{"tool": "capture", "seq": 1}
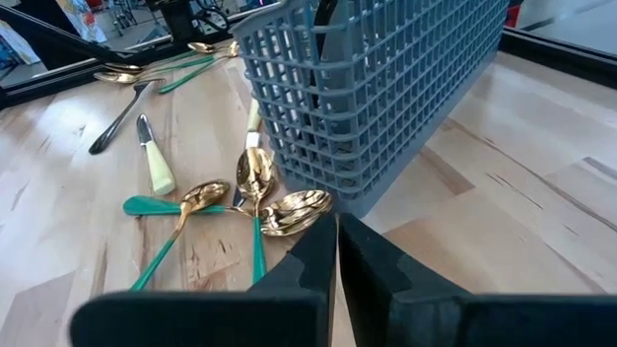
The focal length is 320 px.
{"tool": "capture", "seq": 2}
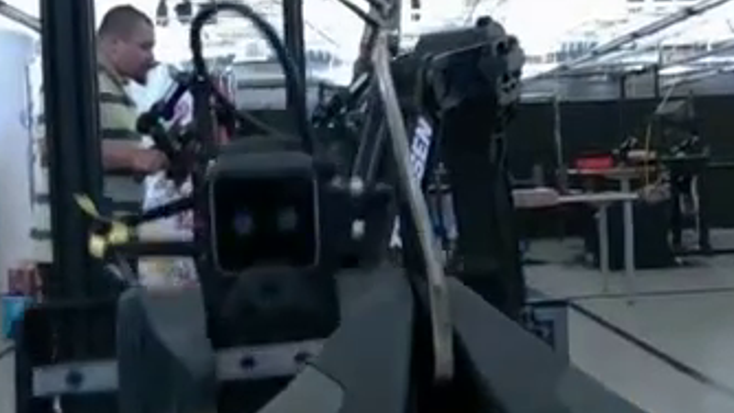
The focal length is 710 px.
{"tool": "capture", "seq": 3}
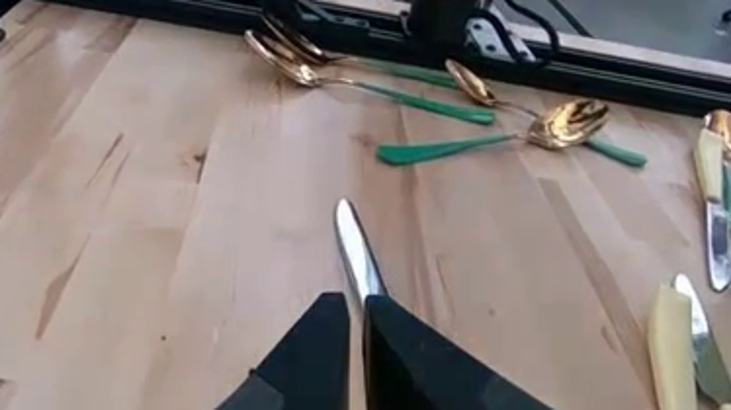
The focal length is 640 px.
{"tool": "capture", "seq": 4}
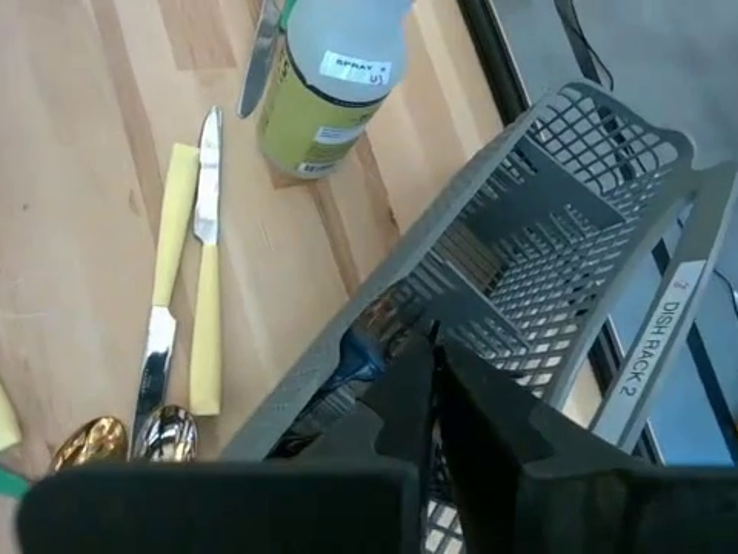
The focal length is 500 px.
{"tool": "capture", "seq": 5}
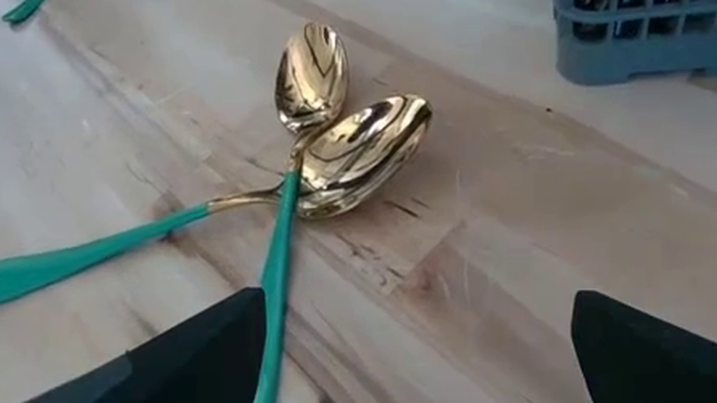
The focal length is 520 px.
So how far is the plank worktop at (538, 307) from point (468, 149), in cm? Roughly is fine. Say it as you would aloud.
Seven centimetres
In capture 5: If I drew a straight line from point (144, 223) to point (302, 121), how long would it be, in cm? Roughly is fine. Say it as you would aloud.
Eight centimetres
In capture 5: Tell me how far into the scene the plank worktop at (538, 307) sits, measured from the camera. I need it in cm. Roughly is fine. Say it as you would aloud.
Fifteen centimetres
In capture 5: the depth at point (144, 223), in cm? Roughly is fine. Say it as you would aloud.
Twenty-two centimetres
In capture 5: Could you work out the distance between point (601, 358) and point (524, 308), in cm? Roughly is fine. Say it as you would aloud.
Six centimetres
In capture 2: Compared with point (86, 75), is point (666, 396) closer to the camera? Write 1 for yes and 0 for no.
0
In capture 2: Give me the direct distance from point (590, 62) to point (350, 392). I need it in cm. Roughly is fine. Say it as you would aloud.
Five hundred forty-eight centimetres
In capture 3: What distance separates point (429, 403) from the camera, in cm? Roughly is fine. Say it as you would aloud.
Seven centimetres
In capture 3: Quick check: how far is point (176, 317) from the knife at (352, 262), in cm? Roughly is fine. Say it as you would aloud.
Ten centimetres
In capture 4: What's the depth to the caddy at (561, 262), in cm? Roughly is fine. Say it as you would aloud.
Thirty-three centimetres
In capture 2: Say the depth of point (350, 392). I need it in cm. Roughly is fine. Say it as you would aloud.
Seven centimetres
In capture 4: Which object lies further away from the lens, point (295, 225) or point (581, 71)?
Point (581, 71)
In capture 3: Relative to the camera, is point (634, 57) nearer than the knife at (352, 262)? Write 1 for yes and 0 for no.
0
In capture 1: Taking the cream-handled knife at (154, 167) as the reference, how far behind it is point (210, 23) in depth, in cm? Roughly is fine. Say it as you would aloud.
Thirty-one centimetres
